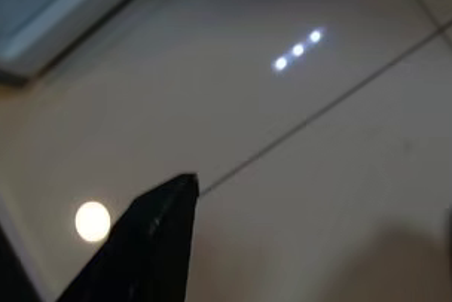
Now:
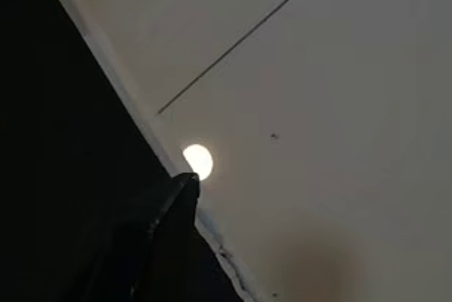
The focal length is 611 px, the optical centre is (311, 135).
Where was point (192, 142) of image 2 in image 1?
out of view
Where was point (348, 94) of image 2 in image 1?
[282, 290]
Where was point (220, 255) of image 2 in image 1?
out of view
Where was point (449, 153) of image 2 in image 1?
out of view
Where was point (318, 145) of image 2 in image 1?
out of view
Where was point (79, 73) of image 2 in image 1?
out of view
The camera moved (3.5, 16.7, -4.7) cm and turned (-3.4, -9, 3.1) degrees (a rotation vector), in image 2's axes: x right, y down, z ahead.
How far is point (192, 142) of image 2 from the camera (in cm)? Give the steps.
Match in image 1: out of view, so can't triangulate
Depth by eye ~ 75.0 cm
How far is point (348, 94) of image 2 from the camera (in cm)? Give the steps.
Match in image 1: (282, 290)
Lens distortion: small
Without the rotation = (282, 290) rotated by (3.4, 9, -3.1) degrees = (385, 251)
Parallax in y = 251 - 94 = 157 px
Pixels from centre = 251 - 135 = 116 px
Depth = (focal length * move down - pixels from centre * move ahead) / parallax = (611 * 16.7 - 116 * (-4.7)) / 157 = (10203.7 - (-545.2)) / 157 = 10748.9 / 157 = 68.5 cm
